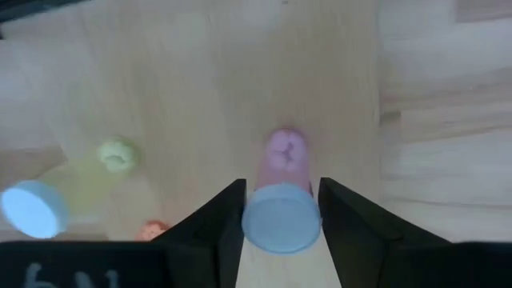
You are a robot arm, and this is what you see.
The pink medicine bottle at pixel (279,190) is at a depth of 8.5 cm.
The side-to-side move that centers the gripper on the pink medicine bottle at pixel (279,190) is 0.4 cm left.
